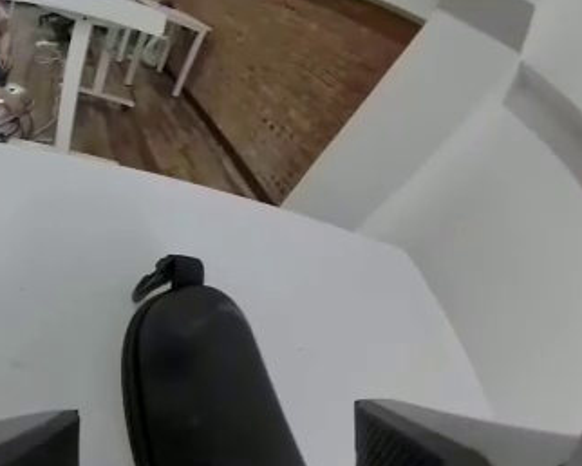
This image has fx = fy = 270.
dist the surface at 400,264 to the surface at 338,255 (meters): 0.20
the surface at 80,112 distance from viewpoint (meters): 1.34
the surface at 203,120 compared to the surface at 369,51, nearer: surface at 369,51
